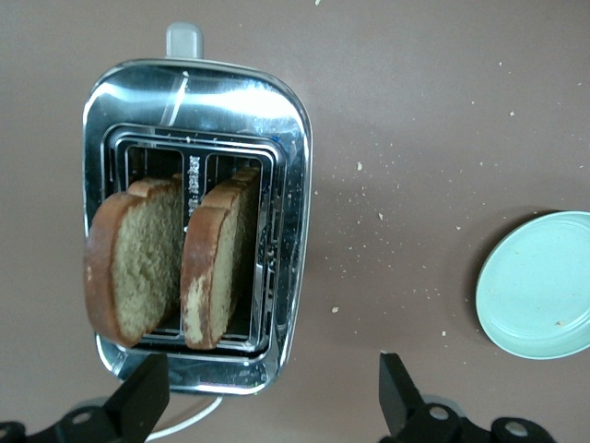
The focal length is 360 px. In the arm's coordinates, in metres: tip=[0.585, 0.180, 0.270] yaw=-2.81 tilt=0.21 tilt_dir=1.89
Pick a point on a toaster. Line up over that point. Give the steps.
Toaster: pixel (182, 113)
Where the gripper would land: (283, 274)
Gap right in the picture ≈ -0.059 m
Gap up in the picture ≈ 0.111 m
Picture right, in the arm's axes = (cos(yaw), sin(yaw)) = (cos(-2.81), sin(-2.81)) = (-0.946, -0.326)
Picture up, in the arm's axes = (-sin(yaw), cos(yaw)) = (0.326, -0.946)
Move = gap right · picture right + gap up · picture up = -0.059 · (-0.946, -0.326) + 0.111 · (0.326, -0.946) = (0.092, -0.086) m
Goal = tip + move = (0.585, 0.180) + (0.092, -0.086) = (0.677, 0.094) m
Length of the move = √(0.092² + (-0.086)²) = 0.126 m
Lined up already (within 0.02 m)? 0.126 ≥ 0.02, so no
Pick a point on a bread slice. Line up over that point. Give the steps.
Bread slice: pixel (134, 244)
Where the gripper would land: (283, 274)
Gap right in the picture ≈ -0.091 m
Gap up in the picture ≈ 0.033 m
Picture right, in the arm's axes = (cos(yaw), sin(yaw)) = (cos(-2.81), sin(-2.81)) = (-0.946, -0.326)
Picture up, in the arm's axes = (-sin(yaw), cos(yaw)) = (0.326, -0.946)
Move = gap right · picture right + gap up · picture up = -0.091 · (-0.946, -0.326) + 0.033 · (0.326, -0.946) = (0.097, -0.002) m
Goal = tip + move = (0.585, 0.180) + (0.097, -0.002) = (0.682, 0.178) m
Length of the move = √(0.097² + (-0.002)²) = 0.097 m
Lined up already (within 0.02 m)? 0.097 ≥ 0.02, so no
